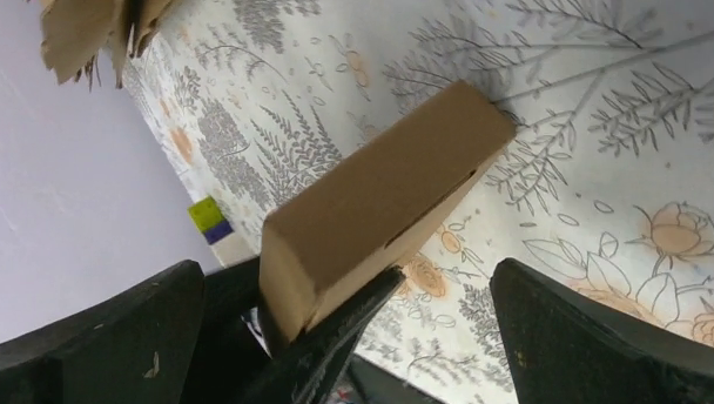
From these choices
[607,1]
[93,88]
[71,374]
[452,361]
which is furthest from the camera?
[93,88]

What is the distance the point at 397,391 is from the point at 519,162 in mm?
296

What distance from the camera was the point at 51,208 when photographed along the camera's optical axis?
694 mm

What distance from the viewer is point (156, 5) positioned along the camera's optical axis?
0.882ft

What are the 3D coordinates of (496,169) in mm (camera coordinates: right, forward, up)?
(50, 184, 12)

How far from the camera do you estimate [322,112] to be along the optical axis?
264mm

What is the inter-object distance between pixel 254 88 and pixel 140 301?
0.768 ft

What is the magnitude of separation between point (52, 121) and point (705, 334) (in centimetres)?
76.6

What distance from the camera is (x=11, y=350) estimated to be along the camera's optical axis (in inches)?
3.19

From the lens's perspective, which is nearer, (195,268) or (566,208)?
(195,268)

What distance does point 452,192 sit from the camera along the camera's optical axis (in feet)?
0.497

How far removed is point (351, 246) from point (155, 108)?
51.5 centimetres

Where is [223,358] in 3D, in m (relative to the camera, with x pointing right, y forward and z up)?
(-0.057, 0.216, -0.067)

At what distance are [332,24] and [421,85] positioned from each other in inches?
2.07

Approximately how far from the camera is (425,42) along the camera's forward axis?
0.178 m

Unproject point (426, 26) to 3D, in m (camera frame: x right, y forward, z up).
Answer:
(0.024, 0.174, 0.060)

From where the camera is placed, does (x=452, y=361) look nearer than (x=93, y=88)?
Yes

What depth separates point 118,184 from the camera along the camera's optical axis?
73.3cm

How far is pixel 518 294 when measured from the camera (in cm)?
12.7

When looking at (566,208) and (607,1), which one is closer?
(607,1)

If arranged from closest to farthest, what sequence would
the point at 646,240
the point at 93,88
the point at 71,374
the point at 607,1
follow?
1. the point at 71,374
2. the point at 607,1
3. the point at 646,240
4. the point at 93,88

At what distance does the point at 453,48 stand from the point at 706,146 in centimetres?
8.0

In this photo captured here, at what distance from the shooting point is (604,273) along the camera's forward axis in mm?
169
